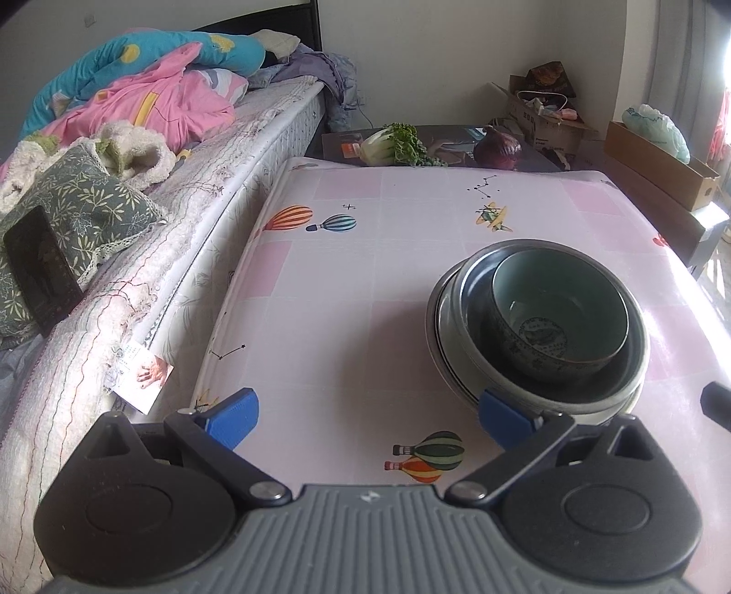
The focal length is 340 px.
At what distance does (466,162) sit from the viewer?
0.675 m

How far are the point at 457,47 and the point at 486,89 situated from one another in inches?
11.61

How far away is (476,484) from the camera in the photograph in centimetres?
6.1

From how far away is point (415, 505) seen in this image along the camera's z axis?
0.056 metres

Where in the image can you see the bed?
(171, 236)

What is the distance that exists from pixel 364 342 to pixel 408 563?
258 mm

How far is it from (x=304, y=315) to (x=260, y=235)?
178 millimetres

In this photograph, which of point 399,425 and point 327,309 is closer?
point 399,425

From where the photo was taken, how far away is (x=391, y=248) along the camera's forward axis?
38.8cm

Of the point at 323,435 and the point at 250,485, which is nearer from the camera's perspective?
the point at 250,485

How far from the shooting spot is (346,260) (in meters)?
0.379

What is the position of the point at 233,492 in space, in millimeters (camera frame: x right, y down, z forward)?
(-29, 38, 61)

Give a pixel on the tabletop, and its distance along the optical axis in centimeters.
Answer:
[347, 293], 34.3 centimeters

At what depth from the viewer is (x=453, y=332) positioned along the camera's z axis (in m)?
0.241

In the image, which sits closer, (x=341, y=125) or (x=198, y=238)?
(x=198, y=238)

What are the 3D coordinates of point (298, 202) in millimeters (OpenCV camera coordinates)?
(-103, -162, 478)

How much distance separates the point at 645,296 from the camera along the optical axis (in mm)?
314

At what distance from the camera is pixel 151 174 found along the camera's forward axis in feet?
1.465

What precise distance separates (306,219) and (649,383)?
1.487 feet
